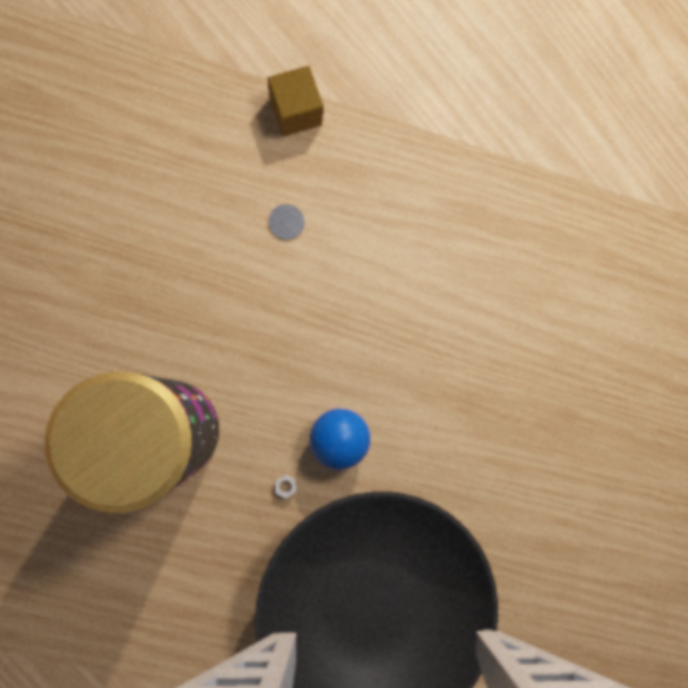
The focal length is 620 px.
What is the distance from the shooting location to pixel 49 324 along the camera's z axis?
0.406 meters

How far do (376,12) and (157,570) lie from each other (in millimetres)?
408

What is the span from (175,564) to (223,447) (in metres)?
0.082

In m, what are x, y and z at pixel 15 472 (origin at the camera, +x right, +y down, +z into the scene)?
(-0.209, 0.083, 0.396)

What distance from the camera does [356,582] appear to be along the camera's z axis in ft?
1.321

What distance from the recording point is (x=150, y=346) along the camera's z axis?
0.410 meters

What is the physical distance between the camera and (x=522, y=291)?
435 mm

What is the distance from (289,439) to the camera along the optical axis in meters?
0.412

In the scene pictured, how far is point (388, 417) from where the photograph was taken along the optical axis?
0.419 metres

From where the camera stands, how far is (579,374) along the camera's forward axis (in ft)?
1.419

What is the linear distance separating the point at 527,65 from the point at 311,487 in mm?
336

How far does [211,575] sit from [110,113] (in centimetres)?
31.2

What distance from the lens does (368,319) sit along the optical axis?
0.424 meters

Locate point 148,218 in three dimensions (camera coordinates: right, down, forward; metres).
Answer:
(-0.129, -0.082, 0.418)
